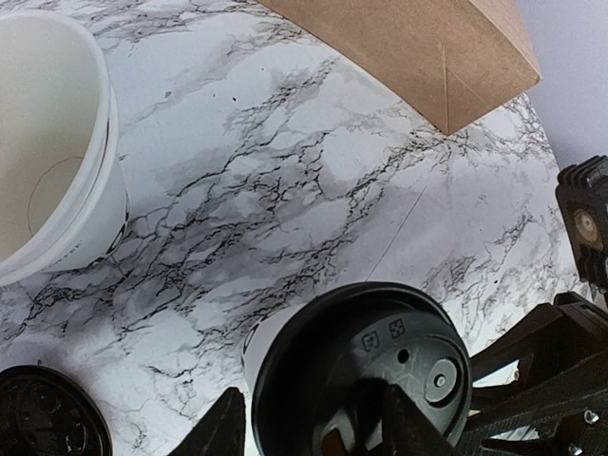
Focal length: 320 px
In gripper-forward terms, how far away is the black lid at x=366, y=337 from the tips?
0.6 cm

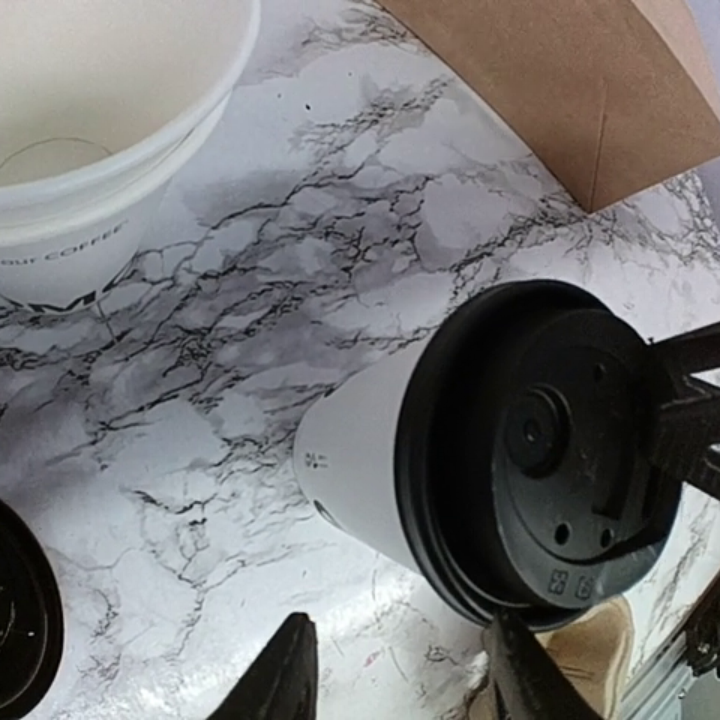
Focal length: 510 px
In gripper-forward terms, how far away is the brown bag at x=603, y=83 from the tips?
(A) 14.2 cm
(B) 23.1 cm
B

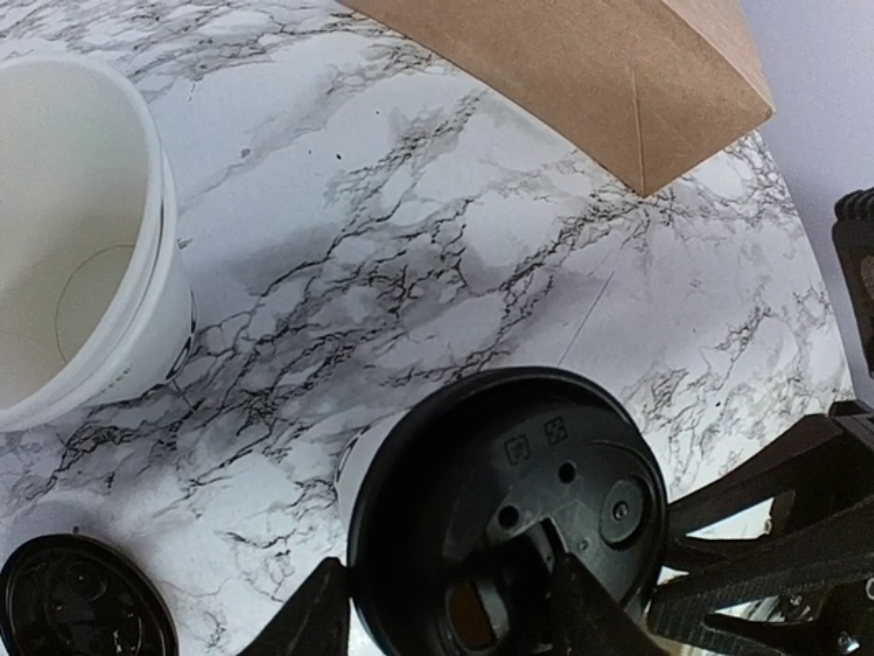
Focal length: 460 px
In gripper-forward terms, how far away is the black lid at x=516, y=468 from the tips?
1.3 cm

